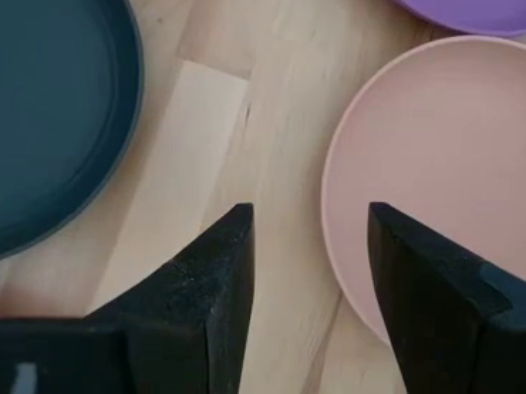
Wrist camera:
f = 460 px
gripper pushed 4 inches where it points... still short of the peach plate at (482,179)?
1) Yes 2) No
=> 1
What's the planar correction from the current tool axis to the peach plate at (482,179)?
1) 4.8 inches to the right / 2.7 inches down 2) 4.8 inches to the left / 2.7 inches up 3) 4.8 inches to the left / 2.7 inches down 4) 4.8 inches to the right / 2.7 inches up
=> 1
